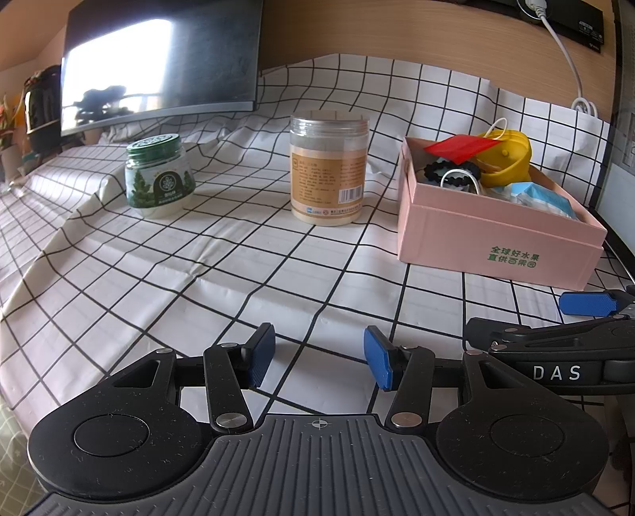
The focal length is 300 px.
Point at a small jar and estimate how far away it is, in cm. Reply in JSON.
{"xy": [329, 142], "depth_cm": 22.8}
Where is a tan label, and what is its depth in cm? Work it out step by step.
Location: (327, 187)
Edge pixels: (291, 181), (363, 185)
Size in the image = √((363 − 291)² + (185 − 181)²) = 72 px
True size ≈ 6.5 cm
Distance from the camera = focal length × true size ÷ size in the image = 300 × 6.5 ÷ 72 = 27.1 cm
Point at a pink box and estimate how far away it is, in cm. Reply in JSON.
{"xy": [453, 230], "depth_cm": 20.7}
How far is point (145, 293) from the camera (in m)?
0.195
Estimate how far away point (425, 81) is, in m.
0.362
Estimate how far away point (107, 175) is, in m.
0.323
